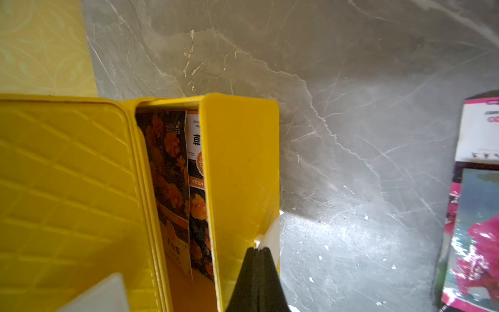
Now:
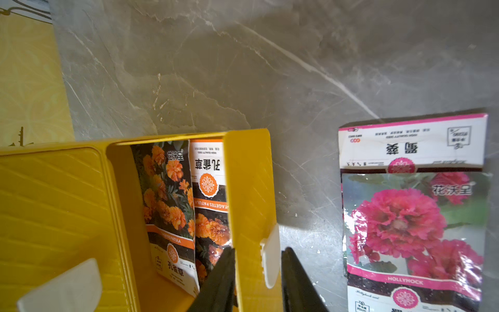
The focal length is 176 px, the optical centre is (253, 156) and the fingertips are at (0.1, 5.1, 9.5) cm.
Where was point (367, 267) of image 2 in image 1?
[483, 303]
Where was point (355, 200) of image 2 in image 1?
[482, 209]
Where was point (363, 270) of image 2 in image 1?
[472, 305]
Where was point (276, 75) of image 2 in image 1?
[363, 21]
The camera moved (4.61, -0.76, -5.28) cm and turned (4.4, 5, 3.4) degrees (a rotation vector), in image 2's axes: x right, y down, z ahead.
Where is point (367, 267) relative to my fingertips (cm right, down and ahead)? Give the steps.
Same point in image 1: (483, 303)
Lens distortion: small
With the camera's turn undone = (483, 303) rotated by (-4.4, -5, -3.4) degrees = (466, 297)
Shift in x = 466 - 367 = 99 px
Pixels from centre = 466 - 253 = 213 px
Depth = (focal length * move right - pixels from centre * move ahead) / shift = (176 * 4.61 - 213 * (-5.28)) / 99 = (811.36 - (-1124.64)) / 99 = 1936 / 99 = 19.6 cm
Right of the camera ≈ 12.8 cm
Down from the camera ≈ 11.6 cm
Offset = (right, down, depth) - fingertips = (12.8, 11.6, 19.6) - (0.1, 5.1, 9.5) = (12.7, 6.5, 10.1) cm
If I closed now, would that point be between the fingertips? no
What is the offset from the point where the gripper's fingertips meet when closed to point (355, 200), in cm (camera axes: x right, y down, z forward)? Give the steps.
Same point in image 1: (482, 209)
Lens distortion: small
With the camera's turn undone = (482, 209) rotated by (-4.4, -5, -3.4) degrees = (452, 206)
Shift in x = 452 - 355 = 97 px
Pixels from centre = 452 - 253 = 199 px
Depth = (focal length * move right - pixels from centre * move ahead) / shift = (176 * 4.61 - 199 * (-5.28)) / 97 = (811.36 - (-1050.72)) / 97 = 1862.08 / 97 = 19.2 cm
Right of the camera ≈ 11.2 cm
Down from the camera ≈ 4.4 cm
Offset = (right, down, depth) - fingertips = (11.2, 4.4, 19.2) - (0.1, 5.1, 9.5) = (11.1, -0.7, 9.7) cm
If I closed now, would that point be between the fingertips? no
